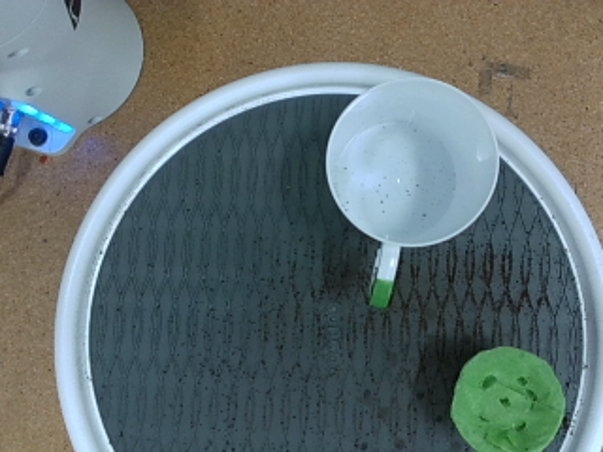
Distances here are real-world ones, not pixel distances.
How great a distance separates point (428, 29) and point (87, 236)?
0.35 m

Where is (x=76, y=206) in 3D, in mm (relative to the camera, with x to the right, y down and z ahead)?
(-206, -17, 510)

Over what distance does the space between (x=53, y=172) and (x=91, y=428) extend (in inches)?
10.76

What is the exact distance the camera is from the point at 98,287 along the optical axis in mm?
327

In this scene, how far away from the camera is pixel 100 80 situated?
1.565ft

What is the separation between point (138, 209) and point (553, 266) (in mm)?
233

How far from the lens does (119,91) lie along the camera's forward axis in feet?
1.65

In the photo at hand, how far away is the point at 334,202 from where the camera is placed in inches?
12.86

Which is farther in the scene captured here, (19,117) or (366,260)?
(19,117)

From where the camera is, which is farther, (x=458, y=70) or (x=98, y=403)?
(x=458, y=70)

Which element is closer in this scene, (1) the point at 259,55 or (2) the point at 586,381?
(2) the point at 586,381

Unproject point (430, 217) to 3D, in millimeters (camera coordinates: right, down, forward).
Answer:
(64, -4, 308)

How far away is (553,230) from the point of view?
12.57 inches

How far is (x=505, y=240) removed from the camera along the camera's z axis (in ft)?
1.05

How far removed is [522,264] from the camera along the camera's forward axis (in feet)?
1.05

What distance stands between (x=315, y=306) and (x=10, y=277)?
1.054 feet

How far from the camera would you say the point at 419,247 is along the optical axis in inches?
12.77

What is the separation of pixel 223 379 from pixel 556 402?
171 mm

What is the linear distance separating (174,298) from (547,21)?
0.40m

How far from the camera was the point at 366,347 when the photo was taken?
1.052ft

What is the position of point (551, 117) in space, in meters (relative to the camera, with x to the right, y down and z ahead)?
(0.207, -0.093, 0.502)
